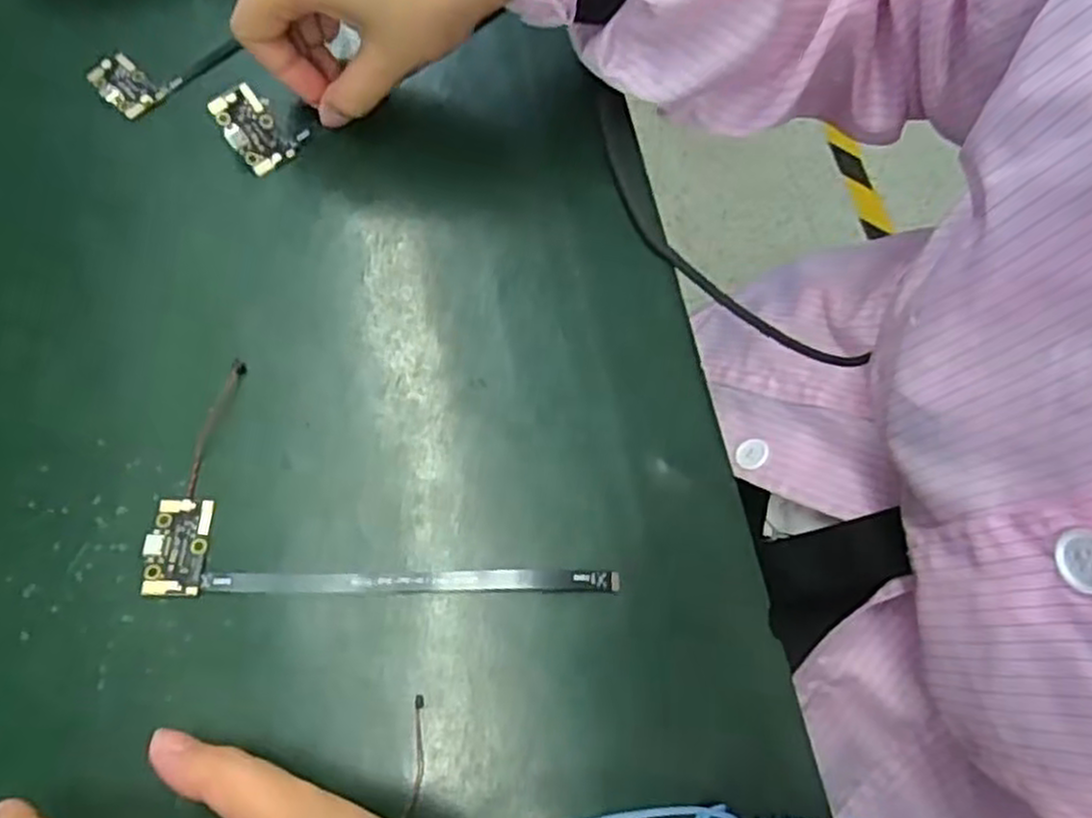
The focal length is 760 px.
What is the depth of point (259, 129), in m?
0.342
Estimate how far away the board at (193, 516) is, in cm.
29.6
